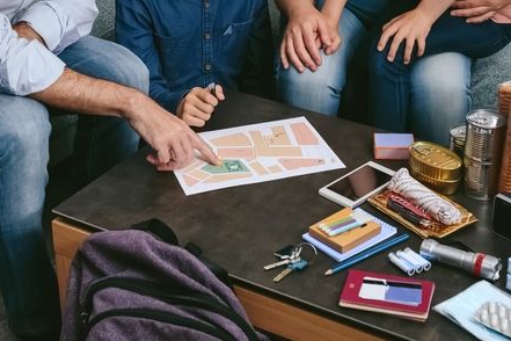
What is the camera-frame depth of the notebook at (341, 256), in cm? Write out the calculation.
Edges: (311, 244), (397, 228)
True size across the line of sight ≈ 12.2 cm
Apparent size = √((397 - 311)² + (244 - 228)²) = 87 px
Focal length ≈ 990 px
Distance = focal length · true size / apparent size = 990 · 12.2 / 87 = 138.8 cm
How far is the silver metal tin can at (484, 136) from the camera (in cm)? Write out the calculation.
Edges: (484, 108), (484, 162)
True size across the line of sight ≈ 8.0 cm
Apparent size = 162 - 108 = 54 px
Distance = focal length · true size / apparent size = 990 · 8.0 / 54 = 146.7 cm
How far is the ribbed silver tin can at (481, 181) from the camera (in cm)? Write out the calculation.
Edges: (481, 161), (481, 200)
True size across the line of sight ≈ 6.0 cm
Apparent size = 200 - 161 = 39 px
Distance = focal length · true size / apparent size = 990 · 6.0 / 39 = 152.3 cm
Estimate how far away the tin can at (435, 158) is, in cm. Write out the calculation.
Edges: (408, 161), (462, 161)
True size across the line of sight ≈ 8.2 cm
Apparent size = 462 - 408 = 54 px
Distance = focal length · true size / apparent size = 990 · 8.2 / 54 = 150.3 cm
